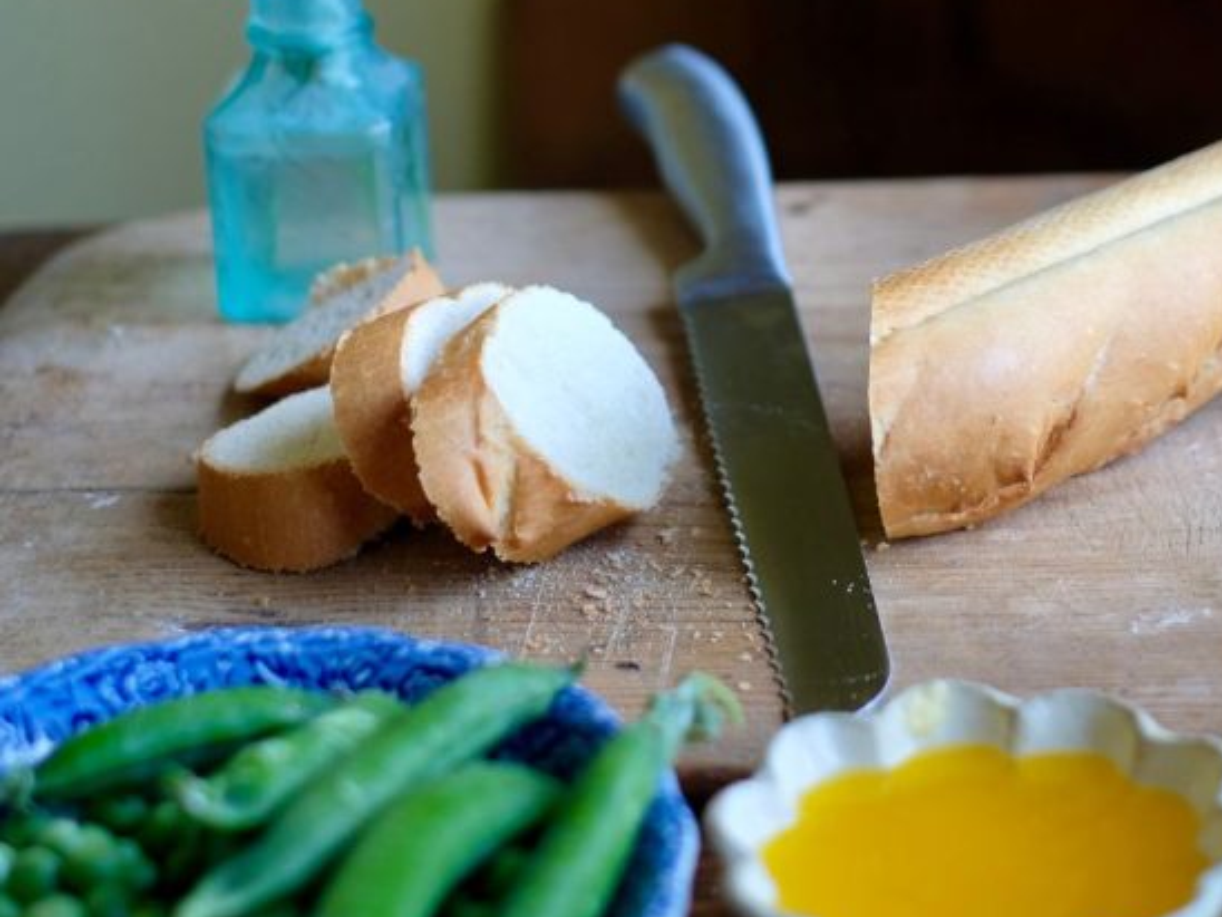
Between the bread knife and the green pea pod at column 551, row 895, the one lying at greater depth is the bread knife.
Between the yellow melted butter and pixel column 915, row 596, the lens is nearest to the yellow melted butter.
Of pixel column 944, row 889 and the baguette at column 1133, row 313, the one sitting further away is the baguette at column 1133, row 313.
